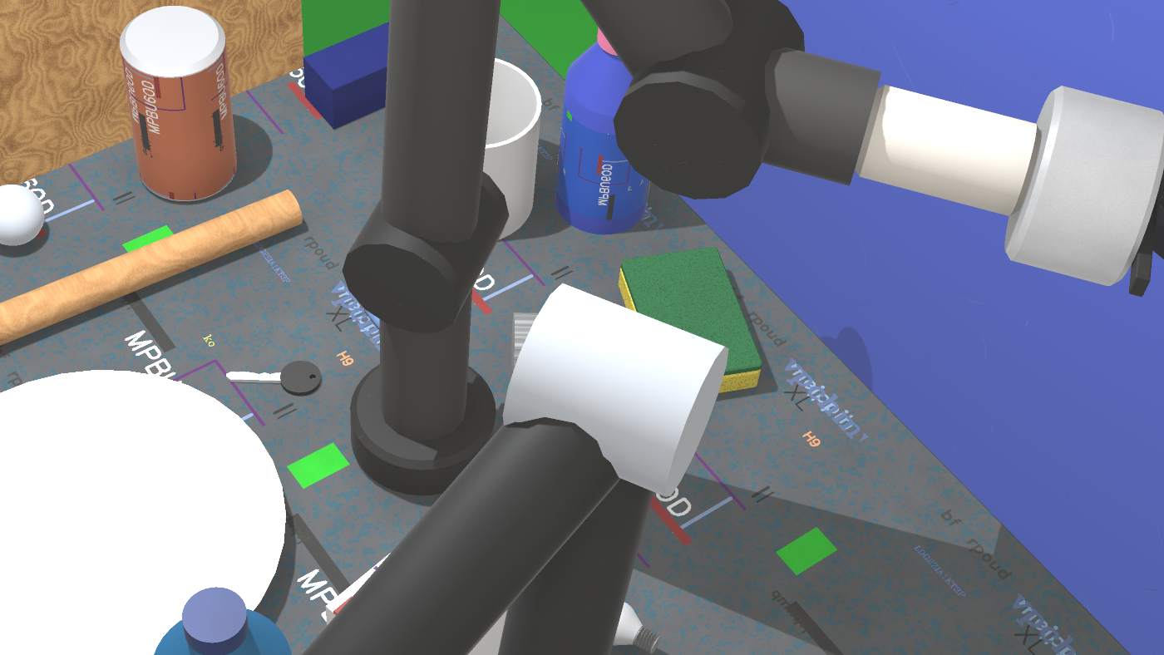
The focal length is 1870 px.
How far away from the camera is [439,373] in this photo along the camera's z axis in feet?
3.473

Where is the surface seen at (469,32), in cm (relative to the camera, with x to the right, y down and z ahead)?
(-5.2, -13.6, 85.8)

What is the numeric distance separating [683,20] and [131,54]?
50.2 cm

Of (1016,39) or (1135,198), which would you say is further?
(1016,39)

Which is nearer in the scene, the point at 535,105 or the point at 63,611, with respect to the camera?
the point at 63,611

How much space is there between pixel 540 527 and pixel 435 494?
498 mm

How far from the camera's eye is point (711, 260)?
4.029 ft

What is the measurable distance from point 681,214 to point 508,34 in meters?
0.212

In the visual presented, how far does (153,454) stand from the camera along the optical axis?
1.120 metres

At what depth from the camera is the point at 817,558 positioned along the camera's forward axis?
111.7 cm

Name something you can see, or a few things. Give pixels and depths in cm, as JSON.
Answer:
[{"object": "sponge", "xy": [694, 305], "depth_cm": 120.3}, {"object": "can", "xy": [180, 102], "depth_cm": 118.2}]

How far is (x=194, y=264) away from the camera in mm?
1209

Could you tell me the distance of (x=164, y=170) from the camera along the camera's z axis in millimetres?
1231

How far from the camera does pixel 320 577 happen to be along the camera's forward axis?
1.082m

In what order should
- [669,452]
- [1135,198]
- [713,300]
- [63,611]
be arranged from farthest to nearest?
[713,300] > [63,611] > [1135,198] > [669,452]

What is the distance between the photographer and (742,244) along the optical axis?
1605 mm

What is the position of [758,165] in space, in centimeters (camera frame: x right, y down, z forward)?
(7.6, -6.9, 79.9)

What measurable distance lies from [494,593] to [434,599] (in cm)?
2.0
